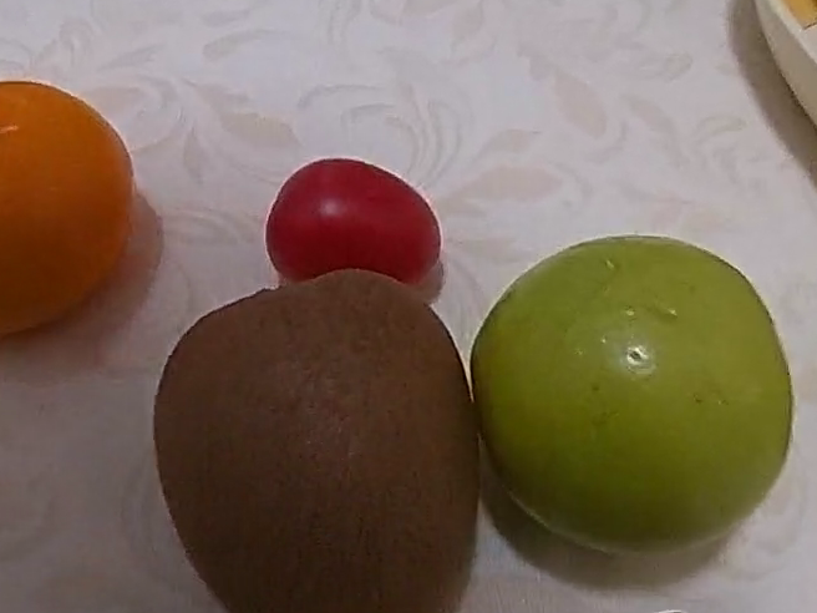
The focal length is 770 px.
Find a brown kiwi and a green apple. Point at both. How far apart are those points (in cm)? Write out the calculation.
Brown kiwi: at (315, 426), depth ≈ 10.7 cm
Green apple: at (627, 375), depth ≈ 10.0 cm
Difference in the image plane ≈ 4.4 cm
Depth difference = 10.7 − 10.0 = 0.7 cm
Total distance = √(difference in the image plane² + depth difference²) = √(4.4² + 0.7²) = 4.5 cm
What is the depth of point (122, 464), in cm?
15.0
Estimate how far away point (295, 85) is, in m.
0.193
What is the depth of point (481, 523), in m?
0.139
